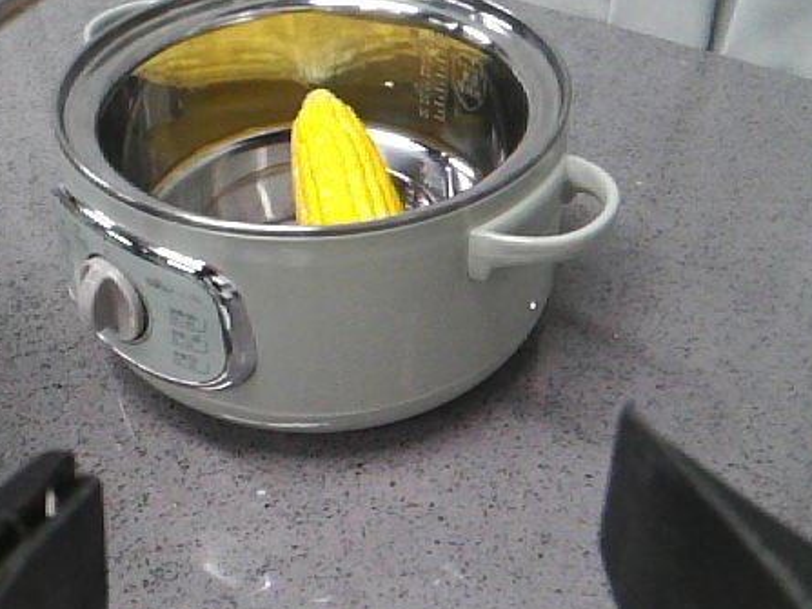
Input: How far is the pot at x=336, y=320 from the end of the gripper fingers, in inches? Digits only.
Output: 9.4
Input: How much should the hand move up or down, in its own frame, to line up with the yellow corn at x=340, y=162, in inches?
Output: down: 1.4
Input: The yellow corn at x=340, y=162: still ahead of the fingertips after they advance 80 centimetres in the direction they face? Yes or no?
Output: no
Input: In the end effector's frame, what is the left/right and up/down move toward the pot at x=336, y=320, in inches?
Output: left: 0.1; down: 3.0
